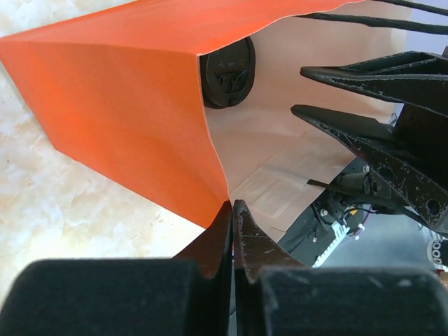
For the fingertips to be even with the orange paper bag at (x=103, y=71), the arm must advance 2.1 inches.
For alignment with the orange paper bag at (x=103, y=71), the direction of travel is left.
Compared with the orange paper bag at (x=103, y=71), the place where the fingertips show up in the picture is lower.
